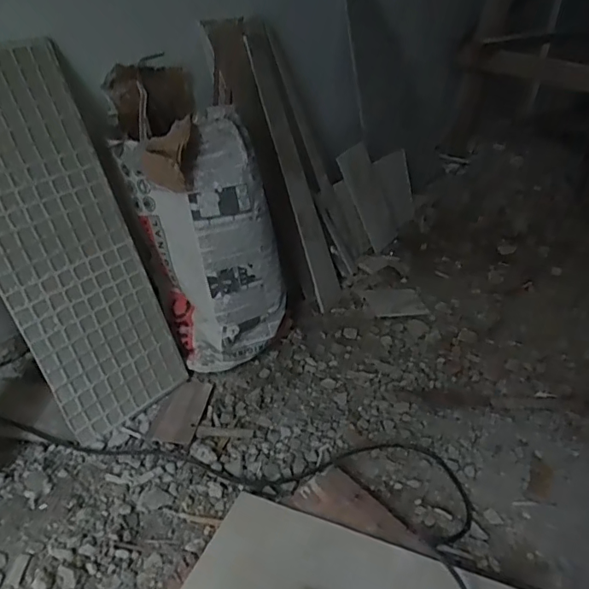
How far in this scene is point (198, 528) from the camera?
744 millimetres

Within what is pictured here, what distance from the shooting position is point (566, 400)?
3.164 ft

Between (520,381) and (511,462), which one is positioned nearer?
(511,462)

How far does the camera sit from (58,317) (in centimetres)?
82.7

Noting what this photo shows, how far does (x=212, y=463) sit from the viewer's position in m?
0.827

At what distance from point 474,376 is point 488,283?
35.5 centimetres

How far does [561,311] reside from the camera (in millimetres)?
1223

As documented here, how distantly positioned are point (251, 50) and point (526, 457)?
38.22 inches

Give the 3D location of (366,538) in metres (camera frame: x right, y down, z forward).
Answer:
(0.097, 0.326, 0.709)

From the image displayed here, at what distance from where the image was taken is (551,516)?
78.2cm

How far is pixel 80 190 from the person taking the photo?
0.857 m

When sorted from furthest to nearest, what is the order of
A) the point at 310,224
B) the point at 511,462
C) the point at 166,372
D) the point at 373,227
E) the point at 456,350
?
1. the point at 373,227
2. the point at 310,224
3. the point at 456,350
4. the point at 166,372
5. the point at 511,462

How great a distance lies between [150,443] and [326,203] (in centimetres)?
73.7

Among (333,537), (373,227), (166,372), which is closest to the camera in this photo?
(333,537)

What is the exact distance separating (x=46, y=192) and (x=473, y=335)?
856mm

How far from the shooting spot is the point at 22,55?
31.46 inches

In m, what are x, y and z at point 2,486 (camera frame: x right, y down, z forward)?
(-0.435, 0.287, 0.789)

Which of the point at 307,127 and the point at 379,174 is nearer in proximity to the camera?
the point at 307,127

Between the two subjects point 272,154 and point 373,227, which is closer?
point 272,154

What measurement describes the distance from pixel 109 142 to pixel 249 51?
411 mm

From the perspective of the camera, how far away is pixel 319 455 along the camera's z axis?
84.8 cm

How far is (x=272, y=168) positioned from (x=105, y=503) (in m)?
0.759

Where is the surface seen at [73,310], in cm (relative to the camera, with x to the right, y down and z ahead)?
(-35.2, 2.5, 84.5)
